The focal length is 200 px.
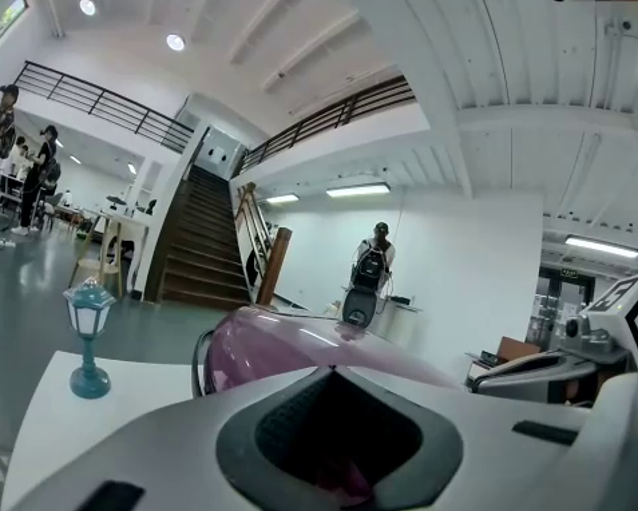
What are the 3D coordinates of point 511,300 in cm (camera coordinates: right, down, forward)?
(217.1, 48.3, 170.7)

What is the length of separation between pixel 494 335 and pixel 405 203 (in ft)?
7.269

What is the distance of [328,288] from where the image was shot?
3649 mm

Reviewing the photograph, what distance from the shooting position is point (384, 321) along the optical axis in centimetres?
258.6

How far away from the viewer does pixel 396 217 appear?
3.049 metres

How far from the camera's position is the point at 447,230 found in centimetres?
244.4

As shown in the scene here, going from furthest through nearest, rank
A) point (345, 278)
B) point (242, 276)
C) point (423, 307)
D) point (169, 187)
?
point (345, 278) > point (242, 276) > point (423, 307) > point (169, 187)

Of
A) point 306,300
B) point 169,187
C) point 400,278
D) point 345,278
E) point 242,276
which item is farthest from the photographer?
point 306,300

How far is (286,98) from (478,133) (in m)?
6.737

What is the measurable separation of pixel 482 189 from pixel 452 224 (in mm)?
649

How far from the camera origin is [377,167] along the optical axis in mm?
2858

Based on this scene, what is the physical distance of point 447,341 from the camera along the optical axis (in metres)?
2.080

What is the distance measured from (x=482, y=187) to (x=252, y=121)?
6840 mm

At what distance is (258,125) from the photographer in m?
6.177

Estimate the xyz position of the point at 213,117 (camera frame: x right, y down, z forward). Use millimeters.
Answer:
(-3653, -4790, 5862)

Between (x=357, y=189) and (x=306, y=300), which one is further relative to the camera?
(x=306, y=300)

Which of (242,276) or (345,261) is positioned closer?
(242,276)

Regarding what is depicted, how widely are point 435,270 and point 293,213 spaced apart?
365.6 cm

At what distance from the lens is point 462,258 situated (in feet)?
7.315

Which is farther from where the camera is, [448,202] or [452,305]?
[448,202]

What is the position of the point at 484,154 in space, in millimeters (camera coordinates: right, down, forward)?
(1820, -1155, 1733)

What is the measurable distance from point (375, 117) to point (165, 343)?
120.12 inches

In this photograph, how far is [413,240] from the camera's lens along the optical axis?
276.0 centimetres
